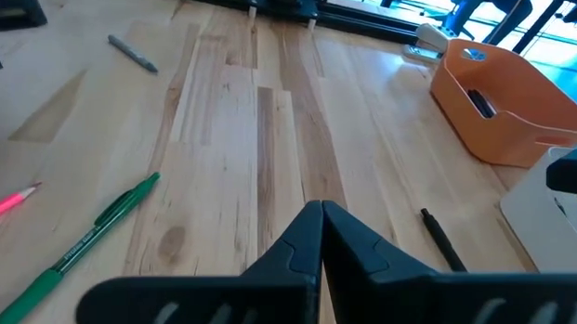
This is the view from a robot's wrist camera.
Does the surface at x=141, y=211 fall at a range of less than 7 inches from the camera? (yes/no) no
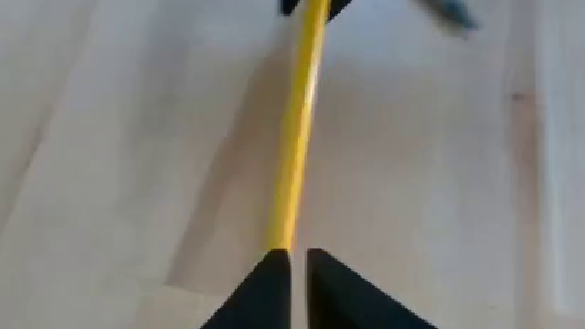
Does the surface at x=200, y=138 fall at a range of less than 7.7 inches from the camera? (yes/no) yes
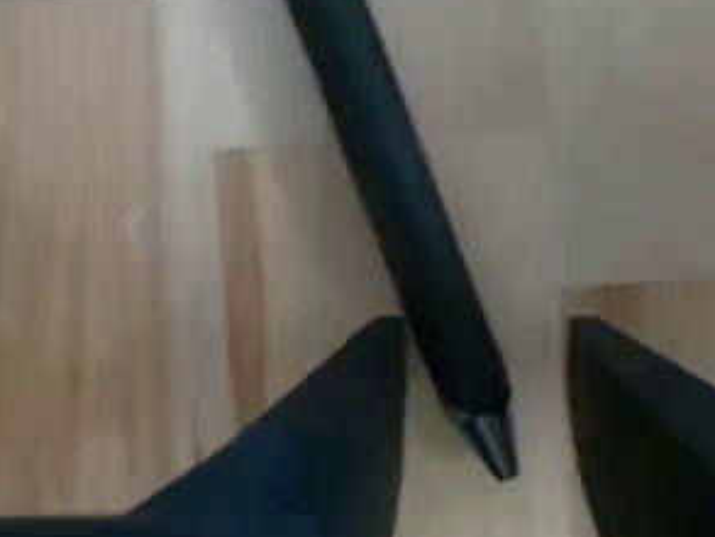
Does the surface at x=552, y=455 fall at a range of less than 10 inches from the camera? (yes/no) yes
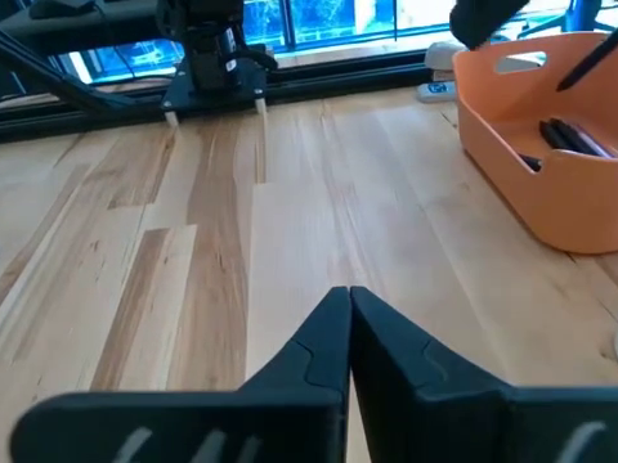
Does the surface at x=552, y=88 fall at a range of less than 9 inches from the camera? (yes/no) no
